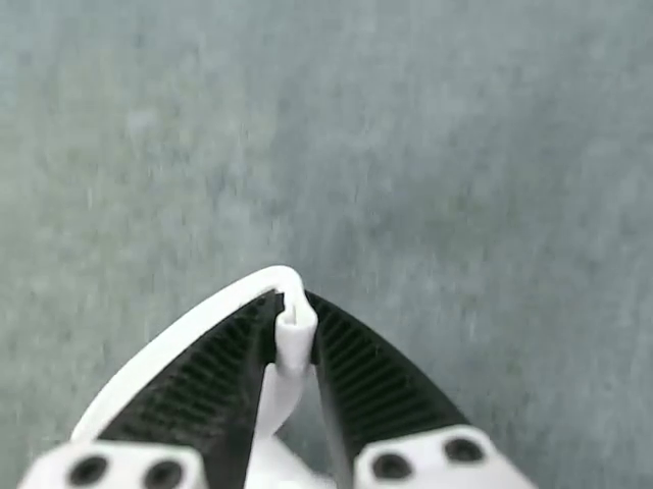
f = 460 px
From the look of it, the white shirt at (291, 347) is 119 millimetres from the camera.
Pixel (540, 399) is at a depth of 231 millimetres.
Pixel (166, 323) appears at a camera distance of 234 millimetres.
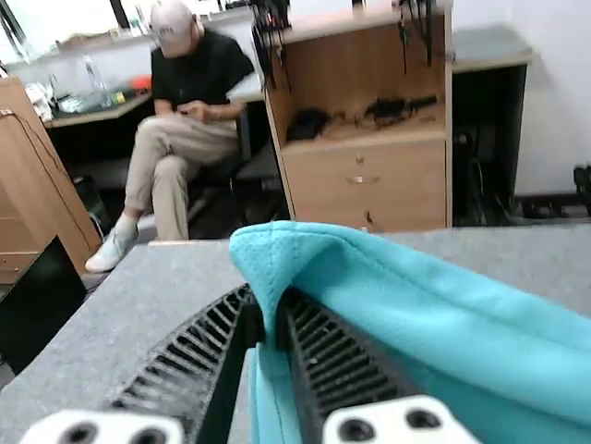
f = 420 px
From the look of it, the wooden cabinet at (369, 157) is 1350 millimetres from the camera.
Pixel (120, 55) is at a depth of 2370 millimetres.
Pixel (416, 406) appears at a camera distance of 76 millimetres.
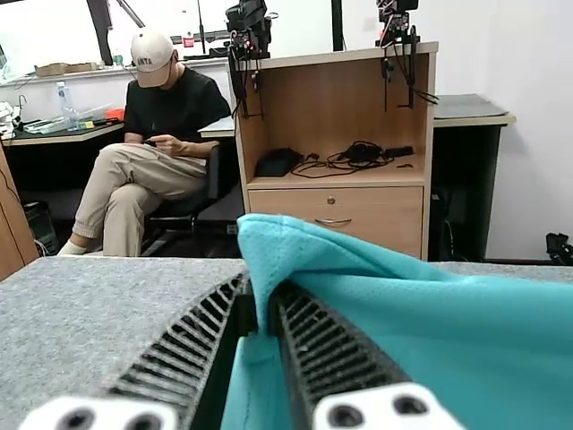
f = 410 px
From the look of it, pixel (568, 37) is 1160 millimetres from the camera.
Pixel (81, 142) is at a depth of 2090 millimetres.
Pixel (29, 249) appears at a camera distance of 1892 millimetres.
